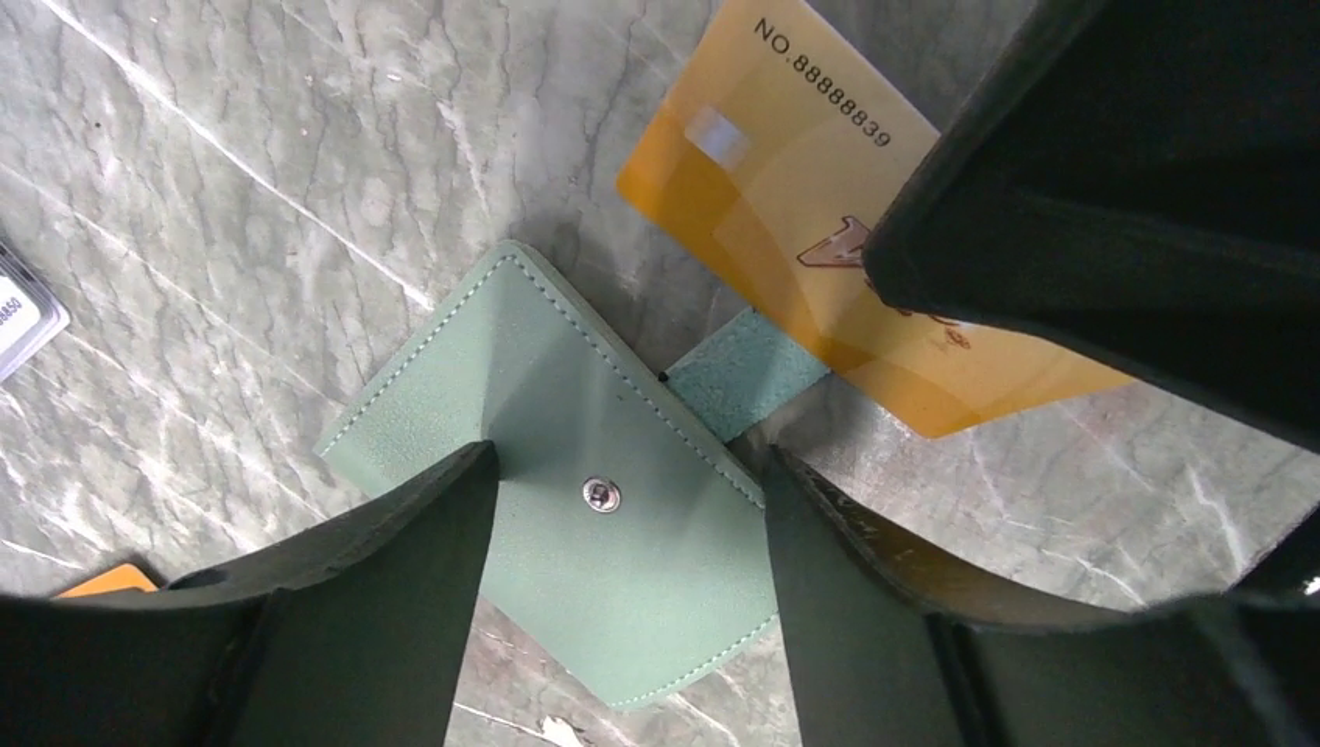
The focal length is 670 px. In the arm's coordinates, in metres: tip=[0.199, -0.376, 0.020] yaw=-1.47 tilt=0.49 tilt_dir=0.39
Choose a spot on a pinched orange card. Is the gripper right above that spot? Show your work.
Pinched orange card: pixel (785, 143)
Going straight down, the gripper lands at: (630, 456)
Error right in the picture ~ 0.028 m
Error up in the picture ~ 0.067 m
Picture right, in the arm's axes = (cos(yaw), sin(yaw)) = (cos(-1.47), sin(-1.47)) = (0.101, -0.995)
Picture up, in the arm's axes = (-sin(yaw), cos(yaw)) = (0.995, 0.101)
Move = error right * picture right + error up * picture up = 0.028 * (0.101, -0.995) + 0.067 * (0.995, 0.101) = (0.069, -0.021) m
Target = tip + move = (0.199, -0.376) + (0.069, -0.021) = (0.268, -0.397) m
Distance to move = sqrt(0.069**2 + (-0.021)**2) = 0.072 m
Lined up (within 0.02 m)? 0.072 >= 0.02, so no
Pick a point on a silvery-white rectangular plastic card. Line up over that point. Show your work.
Silvery-white rectangular plastic card: pixel (35, 318)
Going straight down, the gripper lands at: (630, 456)
Error right in the picture ~ -0.149 m
Error up in the picture ~ 0.022 m
Picture right, in the arm's axes = (cos(yaw), sin(yaw)) = (cos(-1.47), sin(-1.47)) = (0.101, -0.995)
Picture up, in the arm's axes = (-sin(yaw), cos(yaw)) = (0.995, 0.101)
Move = error right * picture right + error up * picture up = -0.149 * (0.101, -0.995) + 0.022 * (0.995, 0.101) = (0.007, 0.150) m
Target = tip + move = (0.199, -0.376) + (0.007, 0.150) = (0.206, -0.226) m
Distance to move = sqrt(0.007**2 + 0.150**2) = 0.150 m
Lined up before the move (within 0.02 m)? 0.150 >= 0.02, so no
